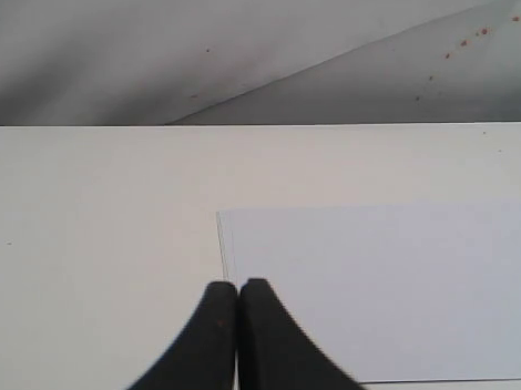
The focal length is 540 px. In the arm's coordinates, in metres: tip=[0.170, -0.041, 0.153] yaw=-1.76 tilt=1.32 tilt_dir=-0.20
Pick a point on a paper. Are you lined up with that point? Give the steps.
Paper: at (401, 288)
Spot straight below the gripper: below the picture
Error right in the picture ≈ 0.148 m
Error up in the picture ≈ 0.253 m
Picture right, in the arm's axes = (cos(yaw), sin(yaw)) = (cos(-1.76), sin(-1.76)) = (-0.188, -0.982)
Picture up, in the arm's axes = (-sin(yaw), cos(yaw)) = (0.982, -0.188)
Move = error right × picture right + error up × picture up = 0.148 × (-0.188, -0.982) + 0.253 × (0.982, -0.188) = (0.221, -0.193) m
Goal = tip + move = (0.170, -0.041) + (0.221, -0.193) = (0.391, -0.234) m
Length of the move = √(0.221² + (-0.193)²) = 0.293 m
Lined up (within 0.02 m)? 0.293 ≥ 0.02, so no
